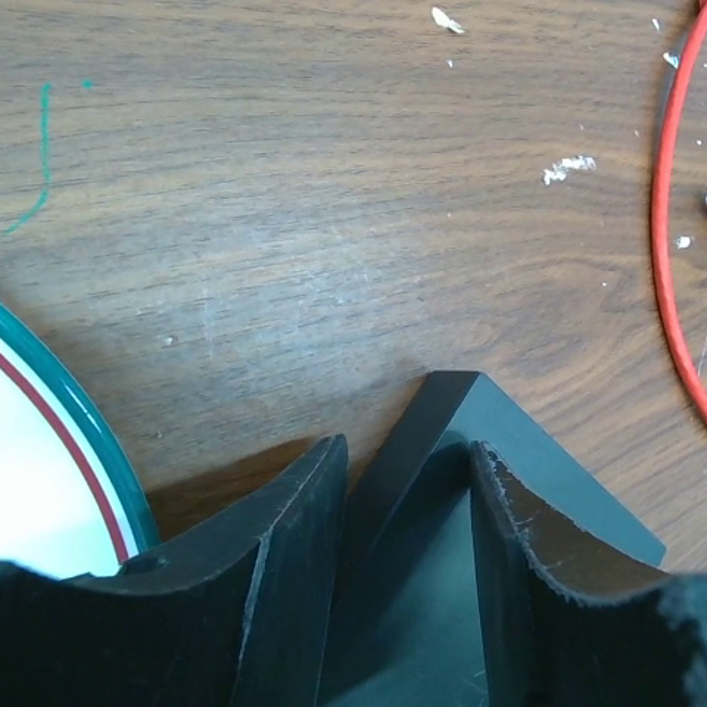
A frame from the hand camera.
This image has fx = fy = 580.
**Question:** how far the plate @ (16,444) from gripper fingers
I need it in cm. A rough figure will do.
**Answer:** 8cm

